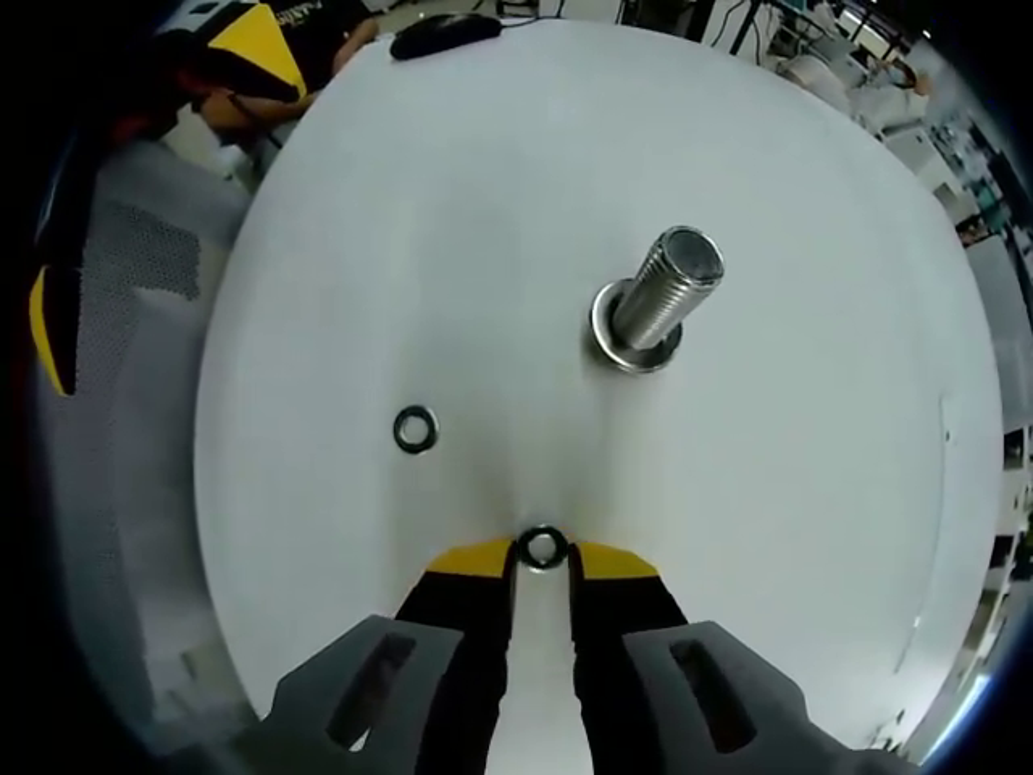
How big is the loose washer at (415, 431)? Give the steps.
Physical size: about 1.9 cm
Edges: (415, 406), (415, 454)
Size in the image = 454 - 406 = 48 px
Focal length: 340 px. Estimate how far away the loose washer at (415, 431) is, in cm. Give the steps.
Depth = focal length * physical size / size in the image = 340 * 1.9 / 48 = 13.5 cm
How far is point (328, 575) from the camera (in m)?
0.120
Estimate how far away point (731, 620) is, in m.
0.114
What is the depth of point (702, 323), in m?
0.137
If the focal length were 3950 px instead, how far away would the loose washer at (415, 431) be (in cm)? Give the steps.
Depth = focal length * physical size / size in the image = 3950 * 1.9 / 48 = 156.4 cm
